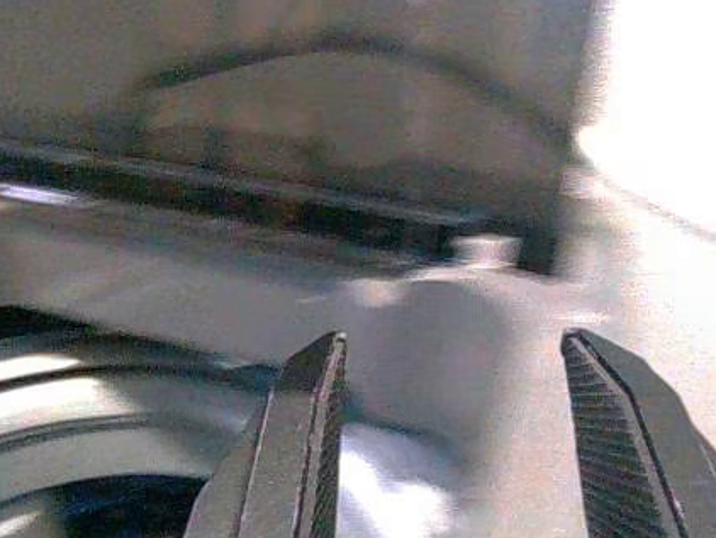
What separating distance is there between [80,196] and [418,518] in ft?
0.819

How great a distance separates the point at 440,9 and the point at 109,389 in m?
0.313

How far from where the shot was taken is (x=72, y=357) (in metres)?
0.440

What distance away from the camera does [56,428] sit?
17.64 inches

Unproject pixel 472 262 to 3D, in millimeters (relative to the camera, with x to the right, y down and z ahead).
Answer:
(48, -3, 286)

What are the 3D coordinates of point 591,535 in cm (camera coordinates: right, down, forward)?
(3.2, 3.7, 9.4)

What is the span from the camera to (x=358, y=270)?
31.0 cm

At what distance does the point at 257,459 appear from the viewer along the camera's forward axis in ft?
0.266

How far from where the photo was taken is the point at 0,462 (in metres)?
0.441

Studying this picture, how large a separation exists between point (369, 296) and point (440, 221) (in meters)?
0.046

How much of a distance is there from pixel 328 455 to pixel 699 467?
44 mm

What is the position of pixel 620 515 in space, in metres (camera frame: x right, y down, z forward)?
(0.032, 0.030, 0.084)

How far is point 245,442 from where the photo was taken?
8.5cm

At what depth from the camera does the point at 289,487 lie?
0.077 meters

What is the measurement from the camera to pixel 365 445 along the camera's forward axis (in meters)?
0.351

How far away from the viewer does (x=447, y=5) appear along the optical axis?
0.294 metres
